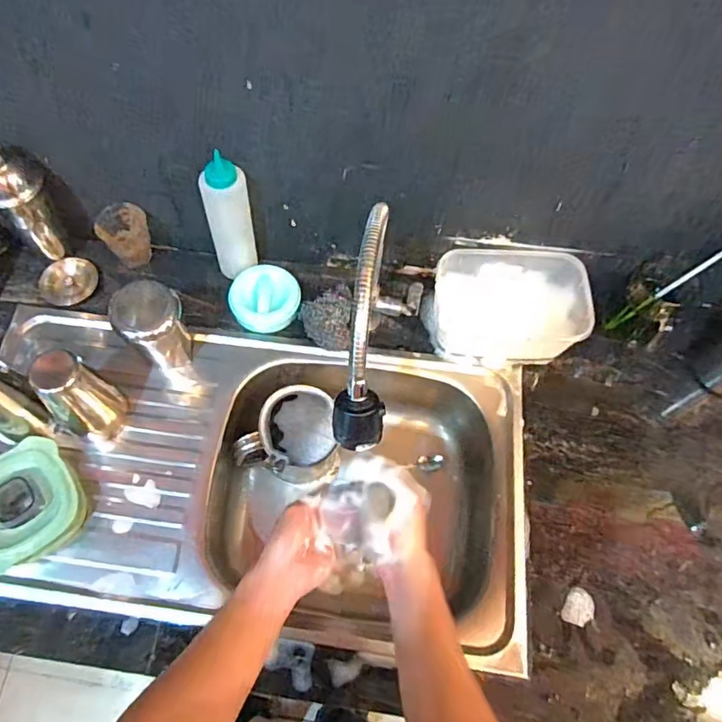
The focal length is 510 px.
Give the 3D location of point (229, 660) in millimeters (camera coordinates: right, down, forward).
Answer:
(-115, 262, 421)

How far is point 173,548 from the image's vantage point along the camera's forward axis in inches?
24.00

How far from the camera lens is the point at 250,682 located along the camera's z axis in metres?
0.42

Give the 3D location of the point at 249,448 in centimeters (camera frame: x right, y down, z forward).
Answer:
(-15.4, 12.0, 68.9)

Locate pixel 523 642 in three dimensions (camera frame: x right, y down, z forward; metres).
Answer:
(0.188, 0.329, 0.592)

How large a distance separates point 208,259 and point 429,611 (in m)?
0.60

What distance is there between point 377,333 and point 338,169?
23.3cm

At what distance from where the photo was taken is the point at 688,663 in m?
0.60

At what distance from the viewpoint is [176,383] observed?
2.663 feet

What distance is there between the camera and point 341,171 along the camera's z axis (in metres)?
0.69

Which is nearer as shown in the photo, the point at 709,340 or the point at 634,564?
the point at 634,564

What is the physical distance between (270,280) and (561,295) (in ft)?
1.38

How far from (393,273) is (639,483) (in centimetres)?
45.4

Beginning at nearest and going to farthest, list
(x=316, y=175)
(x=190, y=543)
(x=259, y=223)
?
(x=190, y=543) → (x=316, y=175) → (x=259, y=223)

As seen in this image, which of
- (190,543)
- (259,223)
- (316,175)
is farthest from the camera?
(259,223)

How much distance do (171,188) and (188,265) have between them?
0.11m

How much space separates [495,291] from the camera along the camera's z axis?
773 mm

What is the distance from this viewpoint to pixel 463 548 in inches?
28.64

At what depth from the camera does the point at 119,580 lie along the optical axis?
1.921 ft

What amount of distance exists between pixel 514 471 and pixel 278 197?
485mm

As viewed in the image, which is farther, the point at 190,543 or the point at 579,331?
the point at 579,331

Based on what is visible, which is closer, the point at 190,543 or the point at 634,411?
the point at 190,543

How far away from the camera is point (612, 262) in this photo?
2.503 feet
